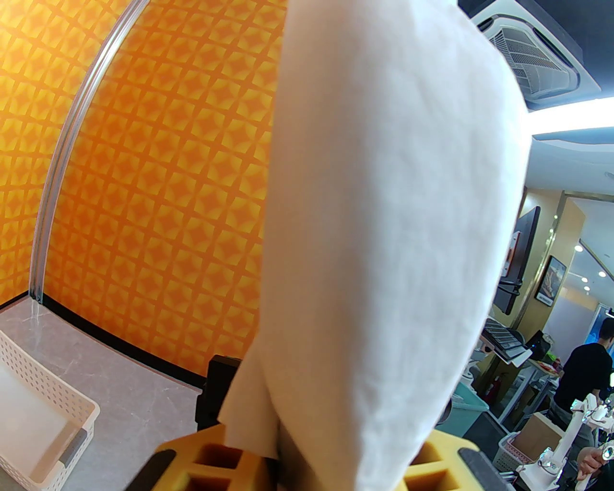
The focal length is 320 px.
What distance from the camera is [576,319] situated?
7.692 ft

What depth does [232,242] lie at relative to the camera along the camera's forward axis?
666 mm

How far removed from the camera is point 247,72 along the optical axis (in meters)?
0.592

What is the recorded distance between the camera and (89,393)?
0.454 meters

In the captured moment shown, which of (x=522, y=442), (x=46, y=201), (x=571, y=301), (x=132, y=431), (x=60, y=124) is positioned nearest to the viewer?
(x=132, y=431)

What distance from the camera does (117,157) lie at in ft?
1.968

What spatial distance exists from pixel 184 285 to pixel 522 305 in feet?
10.979

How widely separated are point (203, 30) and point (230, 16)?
0.231 feet

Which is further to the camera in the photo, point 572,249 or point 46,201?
point 572,249

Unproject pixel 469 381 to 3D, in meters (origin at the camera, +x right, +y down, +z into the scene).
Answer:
(0.641, 0.503, 1.101)

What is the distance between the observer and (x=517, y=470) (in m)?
0.603

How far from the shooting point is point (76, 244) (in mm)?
627

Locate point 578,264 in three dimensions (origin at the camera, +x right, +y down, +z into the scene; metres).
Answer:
(2.858, 0.095, 2.460)

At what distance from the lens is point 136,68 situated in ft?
1.828

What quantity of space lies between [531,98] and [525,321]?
2215mm

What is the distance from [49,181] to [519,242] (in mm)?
1123

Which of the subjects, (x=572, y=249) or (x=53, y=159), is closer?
(x=53, y=159)

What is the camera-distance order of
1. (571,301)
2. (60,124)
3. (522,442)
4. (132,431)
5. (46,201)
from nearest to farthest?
(132,431) < (60,124) < (46,201) < (522,442) < (571,301)

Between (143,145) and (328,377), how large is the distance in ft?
2.351

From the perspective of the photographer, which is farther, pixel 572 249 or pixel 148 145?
pixel 572 249

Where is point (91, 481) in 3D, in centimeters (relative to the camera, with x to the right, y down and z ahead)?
(-32.3, 33.3, 28.4)

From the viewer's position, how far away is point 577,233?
2543mm

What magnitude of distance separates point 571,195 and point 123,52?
386.4 cm
